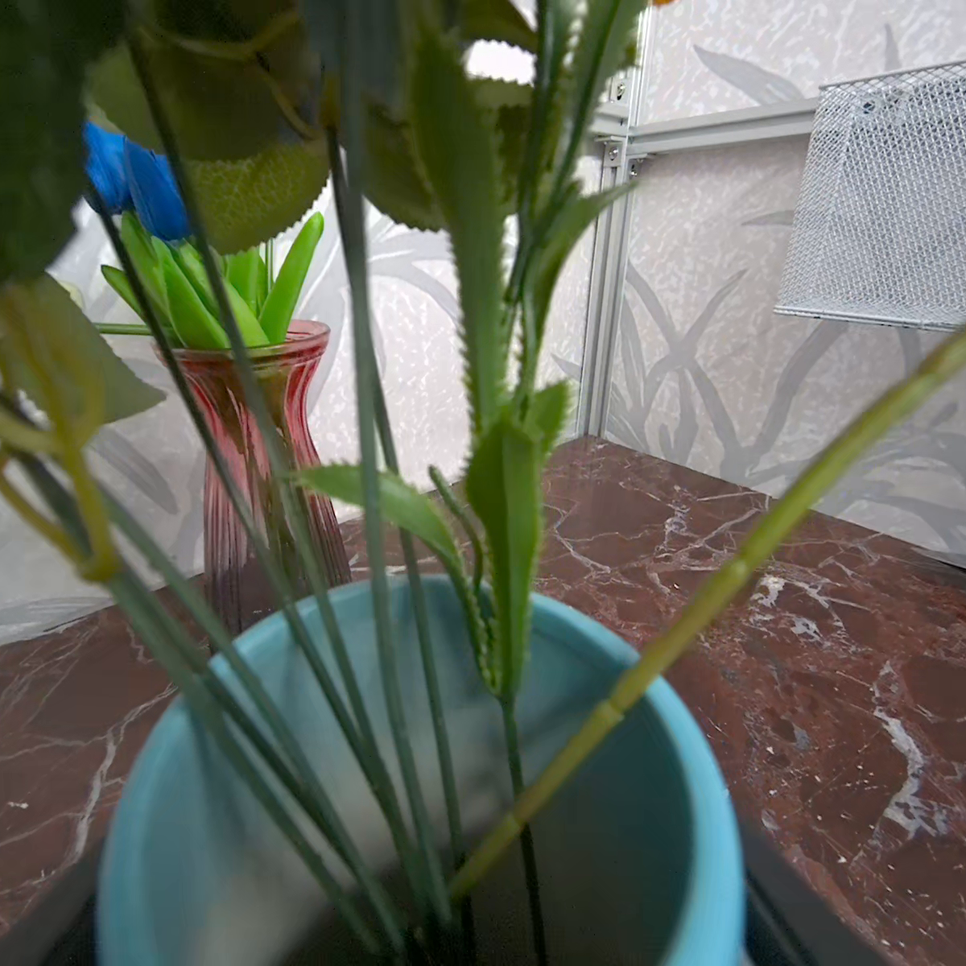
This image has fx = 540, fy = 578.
<question>Tell me the sideways offset of the light blue vase relative to the end effector. Report lengths in cm. Digits only. Use signs: + is right.</question>
<answer>-2.9</answer>
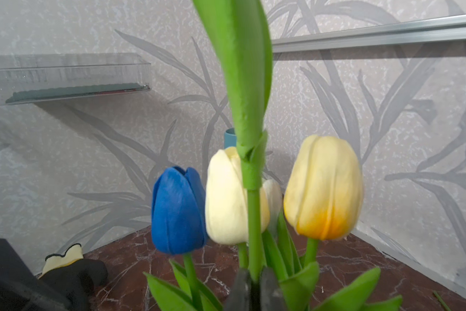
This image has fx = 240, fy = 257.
<question>Tell me the sideways offset of the thin green tulip stem near [190, 269] relative to the end effector. Report lengths in cm. Digits only. Use signs: + is right.</question>
<answer>-3.9</answer>
